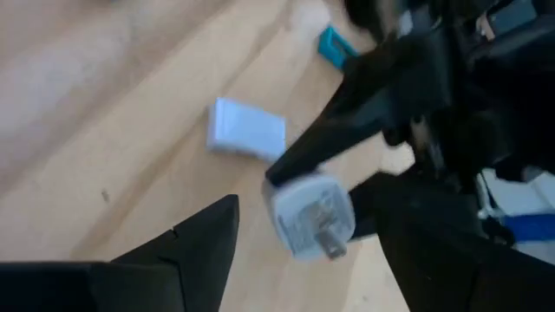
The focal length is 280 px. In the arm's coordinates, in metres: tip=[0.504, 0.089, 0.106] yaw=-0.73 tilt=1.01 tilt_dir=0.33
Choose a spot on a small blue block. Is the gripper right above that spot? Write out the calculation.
Small blue block: at (336, 48)
Spot straight below the gripper: (306, 204)
Gap right in the picture: about 0.123 m
Gap up in the picture: about 0.230 m
Picture right, in the arm's axes = (cos(yaw), sin(yaw)) = (cos(-0.73), sin(-0.73)) = (0.745, -0.667)
Picture up, in the arm's axes = (-sin(yaw), cos(yaw)) = (0.667, 0.745)
Move = gap right * picture right + gap up * picture up = 0.123 * (0.745, -0.667) + 0.230 * (0.667, 0.745) = (0.245, 0.089) m
Goal = tip + move = (0.504, 0.089) + (0.245, 0.089) = (0.749, 0.178) m
Distance to move = sqrt(0.245^2 + 0.089^2) = 0.261 m
Lined up (within 0.02 m)? 0.261 >= 0.02, so no
